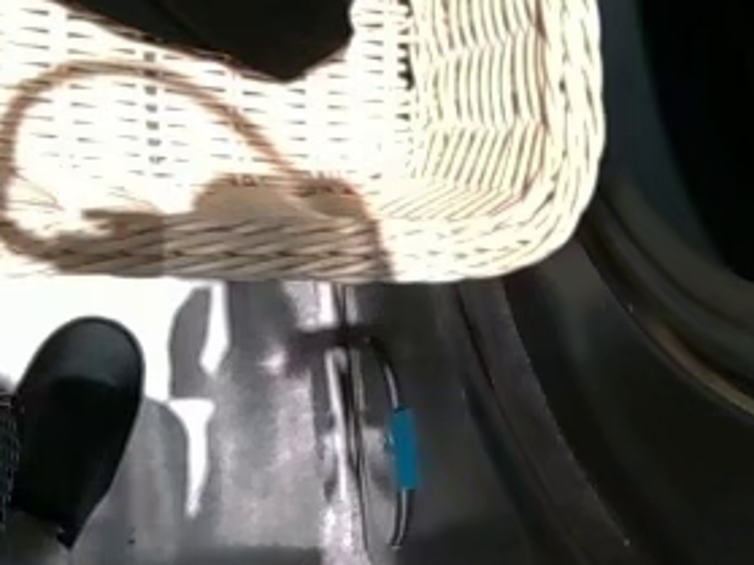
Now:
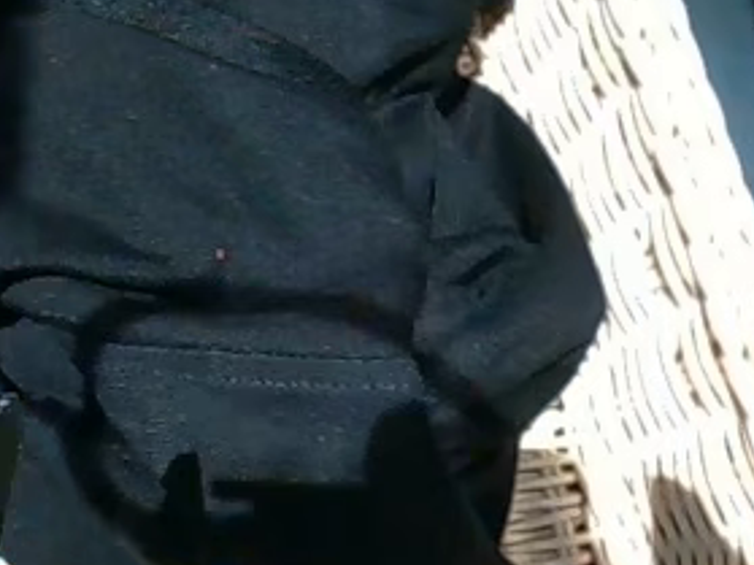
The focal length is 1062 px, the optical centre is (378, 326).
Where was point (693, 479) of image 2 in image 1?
out of view
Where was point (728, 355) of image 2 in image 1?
out of view
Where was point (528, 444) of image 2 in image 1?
out of view
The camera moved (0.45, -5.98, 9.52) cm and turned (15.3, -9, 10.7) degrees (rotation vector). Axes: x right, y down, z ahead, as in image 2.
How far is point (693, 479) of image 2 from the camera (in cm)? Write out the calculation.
Match in image 1: out of view, so can't triangulate
Depth: about 23.3 cm
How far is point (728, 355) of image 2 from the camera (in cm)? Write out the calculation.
Match in image 1: out of view, so can't triangulate
Depth: about 22.3 cm
